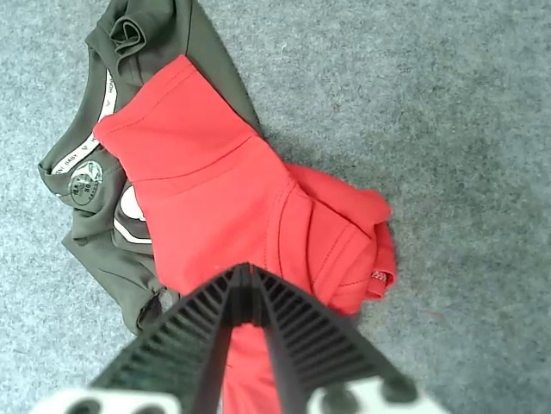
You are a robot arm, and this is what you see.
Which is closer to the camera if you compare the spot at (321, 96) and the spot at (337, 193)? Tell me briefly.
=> The spot at (337, 193), I think.
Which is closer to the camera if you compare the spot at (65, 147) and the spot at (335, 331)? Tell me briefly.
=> The spot at (335, 331), I think.
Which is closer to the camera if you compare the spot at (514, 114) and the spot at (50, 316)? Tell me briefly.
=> The spot at (514, 114), I think.
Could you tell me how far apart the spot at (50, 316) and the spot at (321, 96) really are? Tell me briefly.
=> About 27.9 cm.
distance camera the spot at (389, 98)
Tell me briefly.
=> Somewhere near 28.7 cm.
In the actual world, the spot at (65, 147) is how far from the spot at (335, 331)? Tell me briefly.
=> Just about 28.4 cm.
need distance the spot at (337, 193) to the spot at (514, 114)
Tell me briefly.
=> Roughly 14.3 cm in a straight line.
